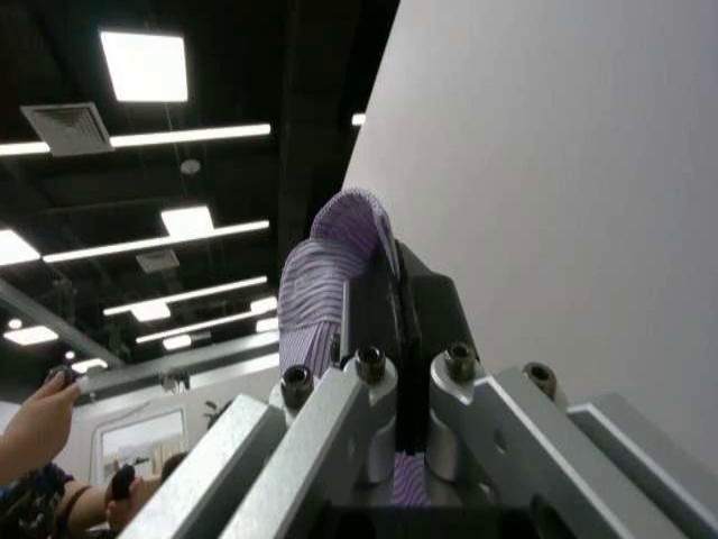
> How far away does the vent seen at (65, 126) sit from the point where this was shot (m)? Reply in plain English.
3.07 m.
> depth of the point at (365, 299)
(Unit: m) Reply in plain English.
About 0.12 m from the camera.
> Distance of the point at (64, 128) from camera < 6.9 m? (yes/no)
Yes
